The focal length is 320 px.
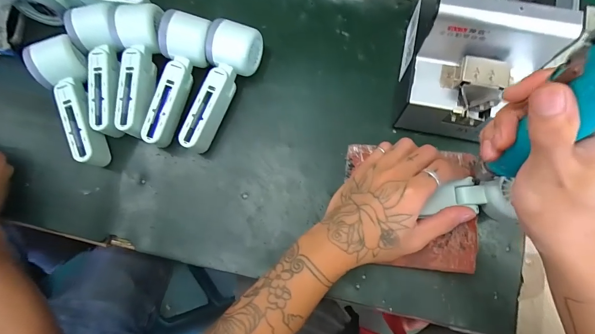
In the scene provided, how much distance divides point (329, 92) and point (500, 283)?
12.20 inches

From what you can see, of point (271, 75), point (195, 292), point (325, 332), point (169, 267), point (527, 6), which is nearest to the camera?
point (527, 6)

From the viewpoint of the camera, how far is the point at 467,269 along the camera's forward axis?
32.9 centimetres

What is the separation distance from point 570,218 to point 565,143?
5.7cm

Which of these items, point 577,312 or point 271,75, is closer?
point 577,312

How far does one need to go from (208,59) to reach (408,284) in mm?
362

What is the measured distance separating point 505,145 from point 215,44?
0.330m

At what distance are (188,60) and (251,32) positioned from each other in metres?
0.086

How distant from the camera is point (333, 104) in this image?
0.423 metres

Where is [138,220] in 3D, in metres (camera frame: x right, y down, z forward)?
(-0.189, 0.064, 0.396)

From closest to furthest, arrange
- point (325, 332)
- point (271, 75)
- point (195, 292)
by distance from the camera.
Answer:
point (271, 75), point (325, 332), point (195, 292)

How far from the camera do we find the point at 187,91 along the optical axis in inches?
16.68

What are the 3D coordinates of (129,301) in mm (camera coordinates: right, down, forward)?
(-291, 235, 571)

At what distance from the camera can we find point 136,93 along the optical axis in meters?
0.403

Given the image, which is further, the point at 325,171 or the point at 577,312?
the point at 325,171

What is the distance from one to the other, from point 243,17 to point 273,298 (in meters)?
0.372

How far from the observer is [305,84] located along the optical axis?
0.432 metres

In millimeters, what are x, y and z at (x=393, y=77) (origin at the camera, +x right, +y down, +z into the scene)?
(127, -116, 417)

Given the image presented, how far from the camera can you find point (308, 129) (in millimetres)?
416

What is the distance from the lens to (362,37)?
1.437ft

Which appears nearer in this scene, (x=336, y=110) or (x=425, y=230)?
(x=425, y=230)

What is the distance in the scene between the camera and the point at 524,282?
13.88 inches

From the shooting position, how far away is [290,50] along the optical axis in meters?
0.447
